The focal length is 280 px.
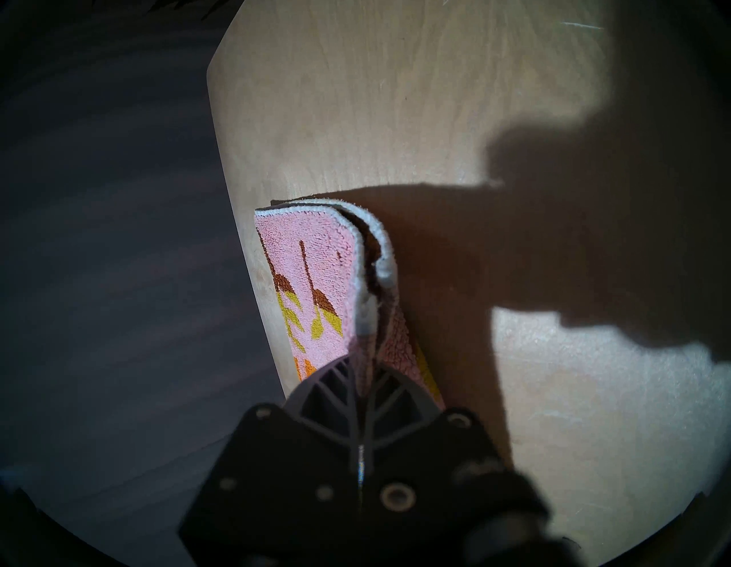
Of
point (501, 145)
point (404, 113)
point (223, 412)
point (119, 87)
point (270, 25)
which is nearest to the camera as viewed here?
point (501, 145)

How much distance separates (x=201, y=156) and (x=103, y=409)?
35.53 inches

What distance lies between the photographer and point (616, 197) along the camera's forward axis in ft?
0.253

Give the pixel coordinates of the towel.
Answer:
(317, 277)

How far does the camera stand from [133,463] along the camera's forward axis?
84.1 centimetres

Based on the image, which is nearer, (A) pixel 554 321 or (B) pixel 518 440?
(A) pixel 554 321

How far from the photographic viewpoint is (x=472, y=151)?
11.3 centimetres

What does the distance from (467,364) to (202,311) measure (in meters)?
0.973

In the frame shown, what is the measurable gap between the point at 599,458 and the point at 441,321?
0.103 metres

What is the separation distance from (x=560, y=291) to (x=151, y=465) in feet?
4.539

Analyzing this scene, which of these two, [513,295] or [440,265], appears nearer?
[513,295]

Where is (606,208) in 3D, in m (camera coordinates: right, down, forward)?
(0.082, -0.024, 0.081)

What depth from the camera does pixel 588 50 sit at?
0.065 m

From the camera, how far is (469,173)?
117 millimetres

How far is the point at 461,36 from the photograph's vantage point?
0.097 metres

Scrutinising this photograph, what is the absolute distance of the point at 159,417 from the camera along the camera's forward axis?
0.887 meters

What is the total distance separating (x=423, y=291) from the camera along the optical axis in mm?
161

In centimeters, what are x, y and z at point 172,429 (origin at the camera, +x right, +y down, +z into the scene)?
(-70.9, 55.7, 92.2)
